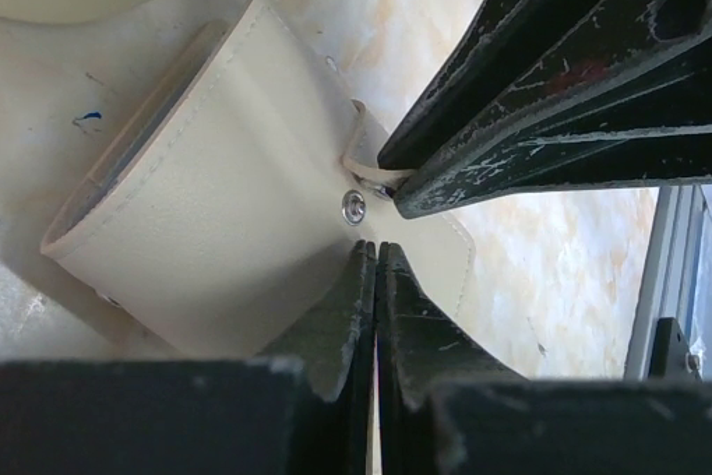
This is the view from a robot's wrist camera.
How much space is there between your fingertips and the beige card holder at (x=203, y=232)? (Unit: centimeters) -> 4.7
